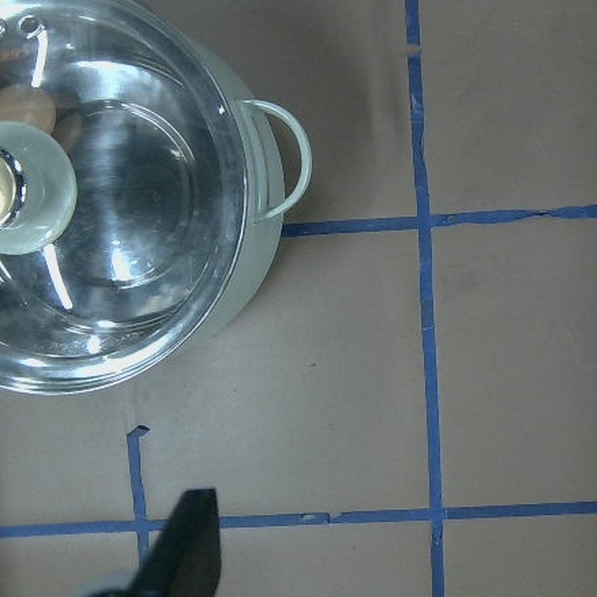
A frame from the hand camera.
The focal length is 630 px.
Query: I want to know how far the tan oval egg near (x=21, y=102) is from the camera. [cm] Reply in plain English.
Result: I'd say 43.0 centimetres.
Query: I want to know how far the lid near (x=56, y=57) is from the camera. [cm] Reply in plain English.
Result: I'd say 42.2 centimetres.
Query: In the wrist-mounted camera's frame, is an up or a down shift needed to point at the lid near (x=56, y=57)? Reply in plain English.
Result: Looks like up.
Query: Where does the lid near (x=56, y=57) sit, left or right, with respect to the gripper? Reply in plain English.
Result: Going by the photo, left.
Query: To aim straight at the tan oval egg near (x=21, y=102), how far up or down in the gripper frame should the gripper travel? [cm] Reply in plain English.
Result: Around 14.1 centimetres up, I think.
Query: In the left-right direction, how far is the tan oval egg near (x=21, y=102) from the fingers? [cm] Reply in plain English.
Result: Around 24.4 centimetres to the left.
